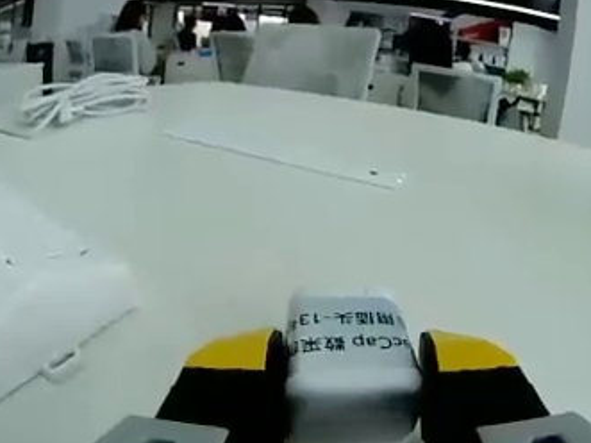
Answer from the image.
Can you estimate how far the long flat white bar at <290, 158> is from the white charger at <352, 372>?
(a) 0.309 m
(b) 0.160 m
=> (a)
Do you think the long flat white bar at <290, 158> or the white charger at <352, 372> is closer to the camera?
(a) the long flat white bar
(b) the white charger
=> (b)
Is it the case that pixel <84, 63> is closer to the camera than pixel <299, 41>?
(a) No
(b) Yes
=> (a)
